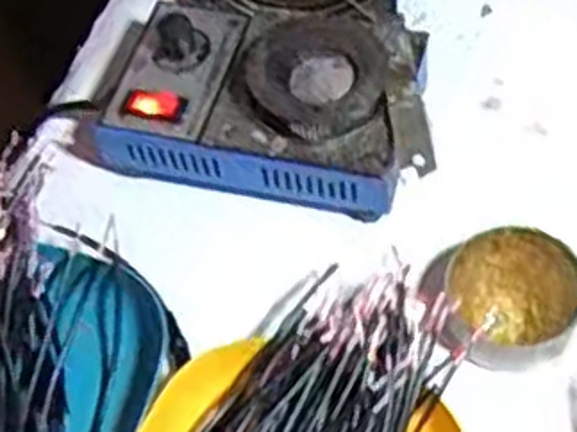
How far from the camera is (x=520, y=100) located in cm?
56.9

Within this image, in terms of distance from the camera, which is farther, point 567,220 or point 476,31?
point 476,31

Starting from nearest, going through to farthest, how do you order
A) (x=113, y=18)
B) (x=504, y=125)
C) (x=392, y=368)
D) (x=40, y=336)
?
(x=392, y=368), (x=40, y=336), (x=504, y=125), (x=113, y=18)

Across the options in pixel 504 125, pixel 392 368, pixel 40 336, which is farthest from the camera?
pixel 504 125

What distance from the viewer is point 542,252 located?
1.619 feet

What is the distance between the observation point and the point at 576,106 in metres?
0.56

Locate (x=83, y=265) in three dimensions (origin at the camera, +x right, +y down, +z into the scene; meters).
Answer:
(-0.095, 0.023, 0.511)

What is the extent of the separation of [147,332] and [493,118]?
0.697 ft

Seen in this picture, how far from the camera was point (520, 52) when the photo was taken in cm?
58.9

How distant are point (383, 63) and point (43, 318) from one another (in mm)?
197

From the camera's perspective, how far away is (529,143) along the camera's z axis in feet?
1.81

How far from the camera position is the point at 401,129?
50.8cm

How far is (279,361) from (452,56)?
22.1cm

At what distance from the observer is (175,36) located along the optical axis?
1.829 ft

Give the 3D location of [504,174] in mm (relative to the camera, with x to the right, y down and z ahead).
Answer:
(111, -21, 541)

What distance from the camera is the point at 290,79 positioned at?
518 mm

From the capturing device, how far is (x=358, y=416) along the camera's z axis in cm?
44.0

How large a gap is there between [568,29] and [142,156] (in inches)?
9.90

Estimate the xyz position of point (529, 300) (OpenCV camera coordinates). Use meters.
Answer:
(0.112, 0.040, 0.492)

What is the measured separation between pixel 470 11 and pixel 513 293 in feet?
0.63

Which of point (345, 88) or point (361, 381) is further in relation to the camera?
point (345, 88)

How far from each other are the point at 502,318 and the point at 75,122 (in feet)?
0.81

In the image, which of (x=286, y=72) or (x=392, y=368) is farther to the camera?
(x=286, y=72)
